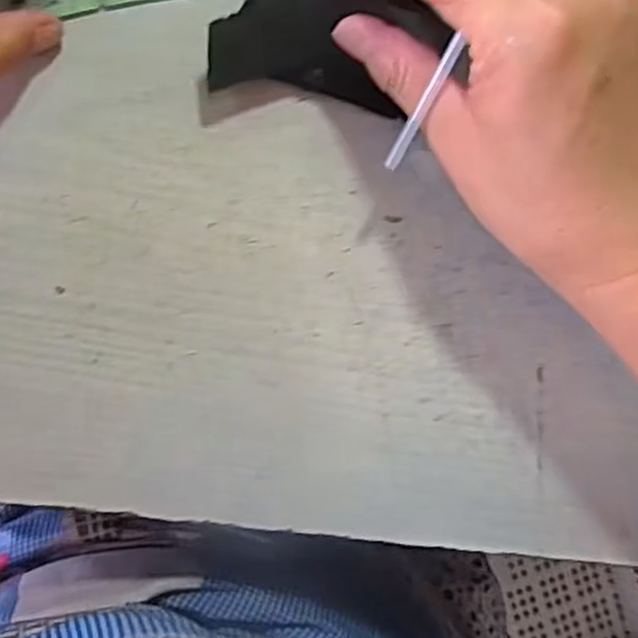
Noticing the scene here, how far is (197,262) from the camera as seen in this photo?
0.280m

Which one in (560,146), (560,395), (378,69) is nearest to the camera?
(560,146)

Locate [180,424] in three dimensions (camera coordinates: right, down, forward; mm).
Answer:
(-53, 40, 280)

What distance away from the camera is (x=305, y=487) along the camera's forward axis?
0.294 meters

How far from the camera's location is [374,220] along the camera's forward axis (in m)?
0.297

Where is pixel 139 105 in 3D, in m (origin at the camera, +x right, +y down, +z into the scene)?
(-0.069, -0.082, 0.270)

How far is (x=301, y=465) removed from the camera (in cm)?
29.4

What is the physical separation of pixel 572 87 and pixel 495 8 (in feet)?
0.108

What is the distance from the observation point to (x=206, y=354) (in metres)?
0.282

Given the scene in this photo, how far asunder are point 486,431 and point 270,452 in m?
0.088

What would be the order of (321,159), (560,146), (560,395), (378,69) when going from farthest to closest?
(560,395) > (321,159) > (378,69) > (560,146)

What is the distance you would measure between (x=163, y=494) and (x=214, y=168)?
125mm

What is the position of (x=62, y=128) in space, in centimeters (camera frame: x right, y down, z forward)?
(-9.7, -7.2, 26.3)

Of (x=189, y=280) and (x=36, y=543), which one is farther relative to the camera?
(x=36, y=543)

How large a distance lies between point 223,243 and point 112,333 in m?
0.055

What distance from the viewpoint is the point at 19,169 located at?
260 mm

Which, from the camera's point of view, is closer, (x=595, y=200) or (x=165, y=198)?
(x=595, y=200)

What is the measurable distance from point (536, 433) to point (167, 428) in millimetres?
148

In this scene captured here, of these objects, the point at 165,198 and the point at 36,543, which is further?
the point at 36,543

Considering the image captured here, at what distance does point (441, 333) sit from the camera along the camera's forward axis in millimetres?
307

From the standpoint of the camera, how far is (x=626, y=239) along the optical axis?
24.8 cm

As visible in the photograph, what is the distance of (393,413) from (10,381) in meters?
0.147

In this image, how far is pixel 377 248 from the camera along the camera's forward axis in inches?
11.72
